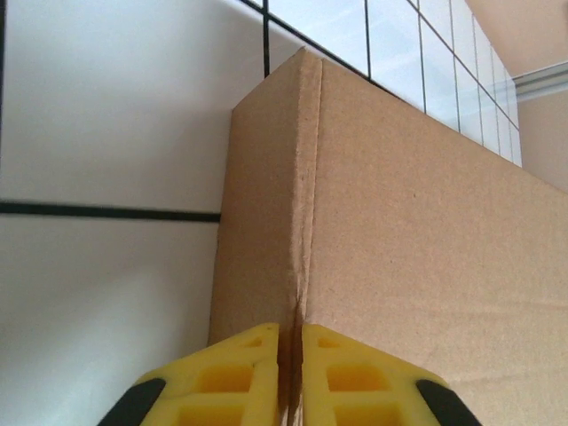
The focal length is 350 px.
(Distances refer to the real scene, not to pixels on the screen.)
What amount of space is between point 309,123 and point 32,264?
0.289ft

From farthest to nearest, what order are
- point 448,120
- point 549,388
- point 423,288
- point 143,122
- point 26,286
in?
1. point 448,120
2. point 549,388
3. point 423,288
4. point 143,122
5. point 26,286

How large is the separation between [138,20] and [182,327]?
108 millimetres

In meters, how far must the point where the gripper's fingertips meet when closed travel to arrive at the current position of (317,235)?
0.032

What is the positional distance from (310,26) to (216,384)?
0.189 m

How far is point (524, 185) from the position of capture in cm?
20.2

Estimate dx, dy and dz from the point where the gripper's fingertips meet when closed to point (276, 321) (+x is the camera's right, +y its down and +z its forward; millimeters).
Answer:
(-3, -4, 6)

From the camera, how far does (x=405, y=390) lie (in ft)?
0.201

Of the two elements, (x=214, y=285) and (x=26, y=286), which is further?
(x=214, y=285)

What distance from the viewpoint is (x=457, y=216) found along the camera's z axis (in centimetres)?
15.8

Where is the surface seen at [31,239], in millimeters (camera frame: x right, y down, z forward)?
(-67, 6, 93)

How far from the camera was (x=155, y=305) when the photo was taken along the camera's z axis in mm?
117

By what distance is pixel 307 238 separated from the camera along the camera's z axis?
0.345 feet

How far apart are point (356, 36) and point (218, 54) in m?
0.127

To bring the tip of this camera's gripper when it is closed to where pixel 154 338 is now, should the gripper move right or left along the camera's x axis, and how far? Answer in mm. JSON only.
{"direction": "left", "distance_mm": 44}

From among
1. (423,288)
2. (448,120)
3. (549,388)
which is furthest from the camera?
(448,120)

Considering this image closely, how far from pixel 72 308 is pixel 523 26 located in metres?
0.691

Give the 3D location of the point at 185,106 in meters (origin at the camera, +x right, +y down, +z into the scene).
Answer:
(-0.037, -0.041, 0.132)

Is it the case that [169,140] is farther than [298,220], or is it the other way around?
[169,140]

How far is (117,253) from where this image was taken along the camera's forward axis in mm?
110

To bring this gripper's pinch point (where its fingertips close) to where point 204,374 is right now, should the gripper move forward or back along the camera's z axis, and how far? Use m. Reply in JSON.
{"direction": "back", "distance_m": 0.024}

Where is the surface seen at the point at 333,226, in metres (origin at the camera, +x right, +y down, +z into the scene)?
(0.016, 0.004, 0.112)

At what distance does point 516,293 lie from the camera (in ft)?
0.622

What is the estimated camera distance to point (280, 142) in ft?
0.373

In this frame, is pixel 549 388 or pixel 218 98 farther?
pixel 549 388

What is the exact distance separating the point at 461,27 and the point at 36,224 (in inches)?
19.67

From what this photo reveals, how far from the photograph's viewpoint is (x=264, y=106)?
12.6 cm
